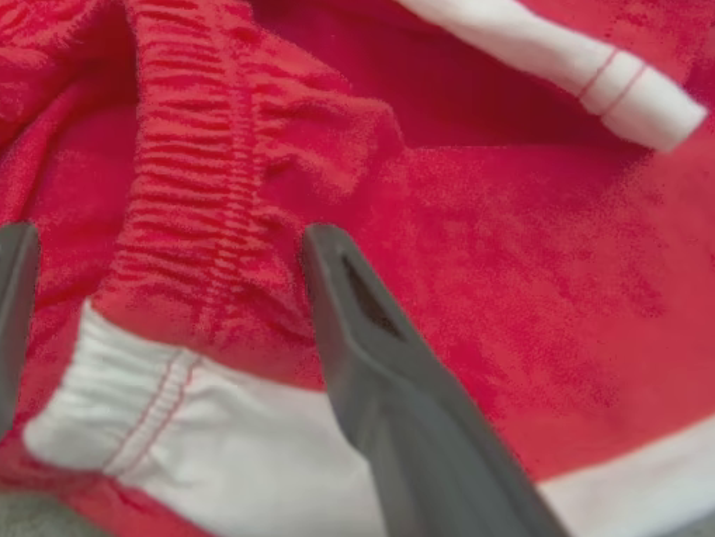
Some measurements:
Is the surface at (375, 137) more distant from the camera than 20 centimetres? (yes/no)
No
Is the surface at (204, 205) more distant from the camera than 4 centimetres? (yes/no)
Yes
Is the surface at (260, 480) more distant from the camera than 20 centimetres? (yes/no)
No
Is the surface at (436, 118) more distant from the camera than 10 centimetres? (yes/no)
Yes
